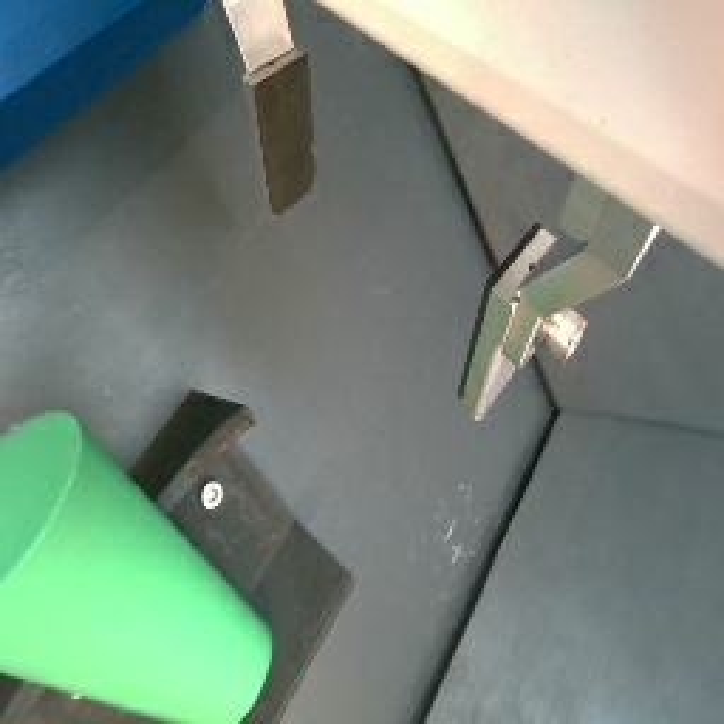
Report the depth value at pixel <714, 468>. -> 35.8 centimetres
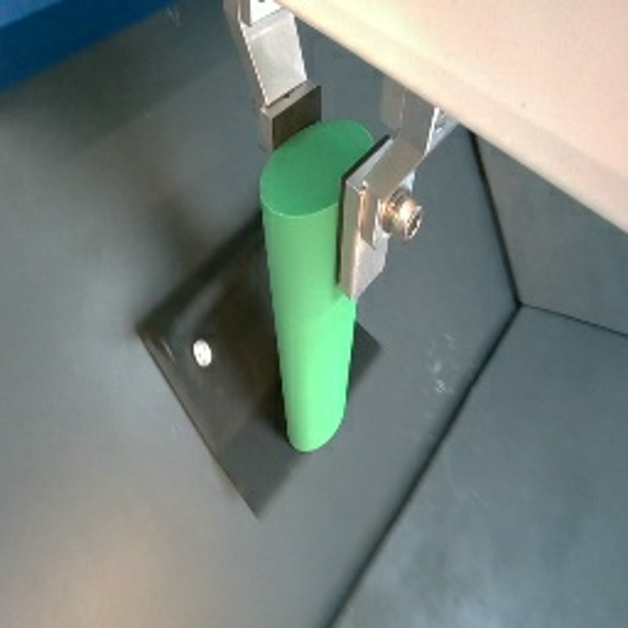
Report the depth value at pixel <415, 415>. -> 34.8 centimetres
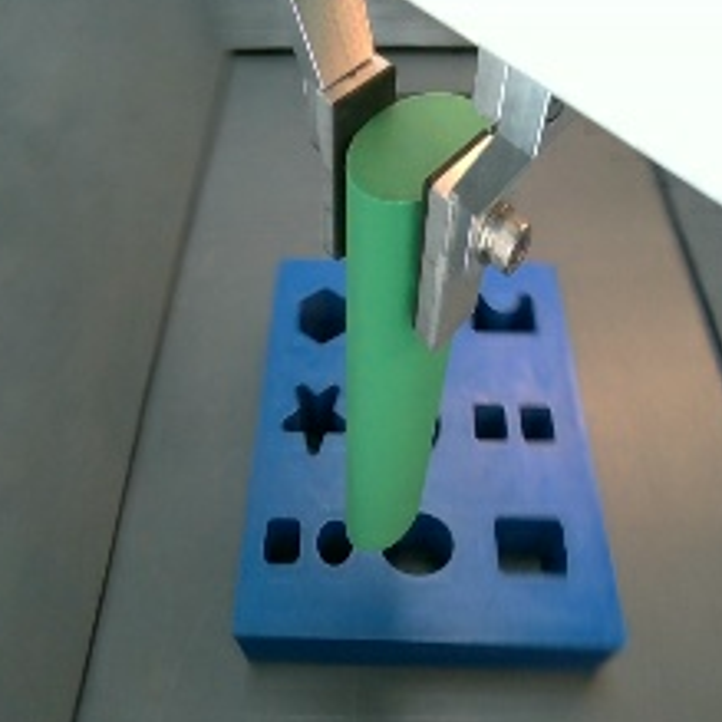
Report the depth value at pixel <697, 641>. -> 33.7 centimetres
